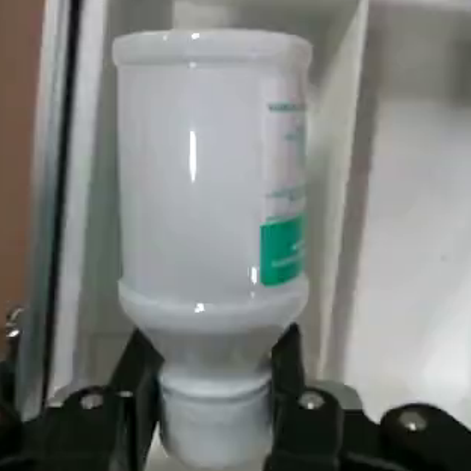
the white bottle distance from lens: 12.3 centimeters
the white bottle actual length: 9.8 centimeters
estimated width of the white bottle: 4.3 centimeters
